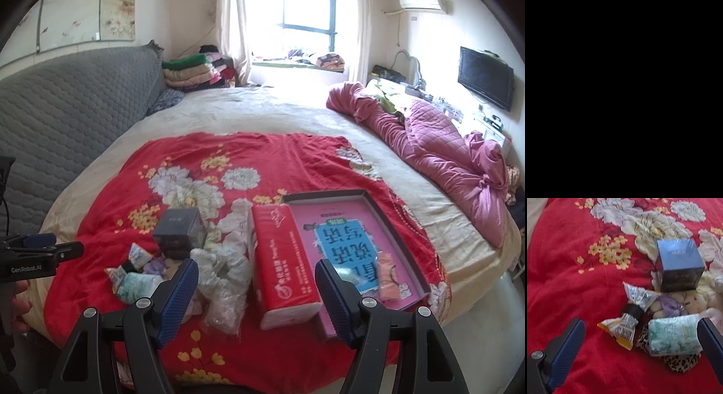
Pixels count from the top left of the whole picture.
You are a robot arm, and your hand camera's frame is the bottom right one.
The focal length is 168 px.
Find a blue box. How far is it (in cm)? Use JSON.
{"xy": [680, 268], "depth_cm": 27.3}
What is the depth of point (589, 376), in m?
0.20
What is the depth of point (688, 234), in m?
0.40
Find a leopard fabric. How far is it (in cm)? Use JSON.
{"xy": [680, 362], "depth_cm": 22.6}
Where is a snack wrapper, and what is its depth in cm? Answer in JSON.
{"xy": [623, 327], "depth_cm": 24.0}
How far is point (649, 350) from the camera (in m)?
0.21
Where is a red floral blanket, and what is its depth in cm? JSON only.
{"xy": [579, 291], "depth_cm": 28.0}
